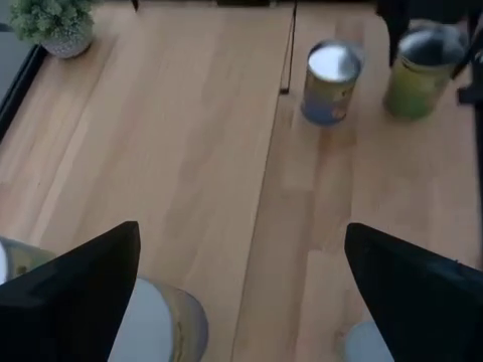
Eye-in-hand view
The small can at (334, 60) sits 14.3 inches from the gripper's fingertips.
